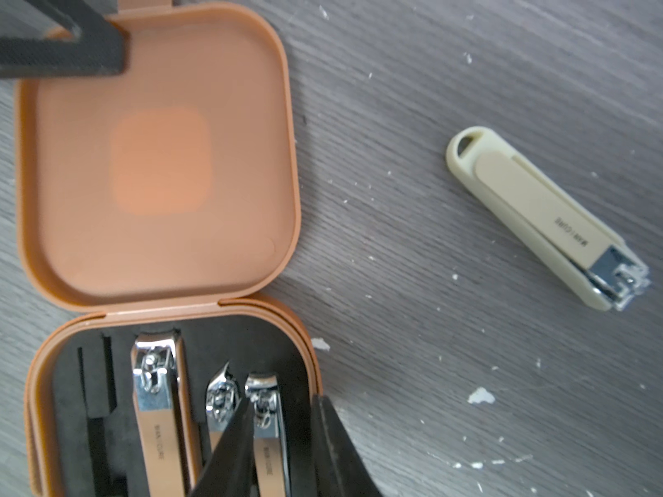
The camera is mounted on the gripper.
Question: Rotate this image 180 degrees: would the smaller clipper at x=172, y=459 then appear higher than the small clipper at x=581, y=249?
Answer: Yes

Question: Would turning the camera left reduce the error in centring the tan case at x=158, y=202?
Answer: Yes

